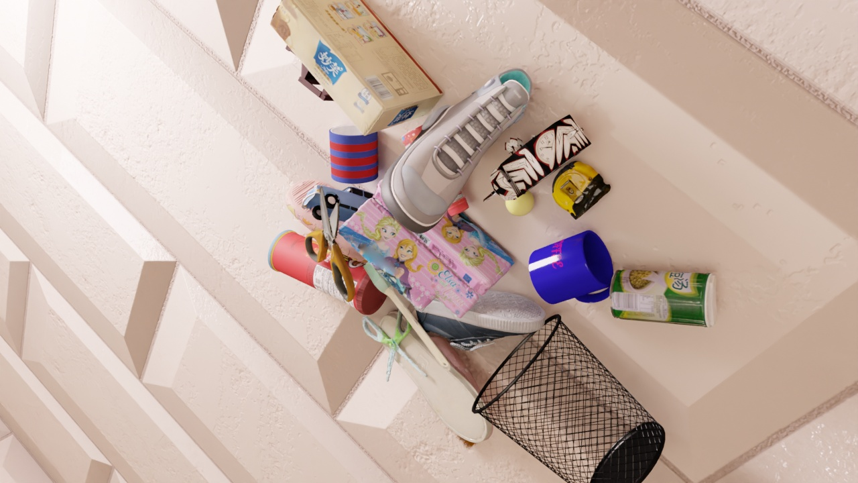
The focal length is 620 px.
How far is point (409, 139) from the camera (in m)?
0.87
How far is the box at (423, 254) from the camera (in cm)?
90.6
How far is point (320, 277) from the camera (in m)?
1.04
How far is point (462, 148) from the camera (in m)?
0.71
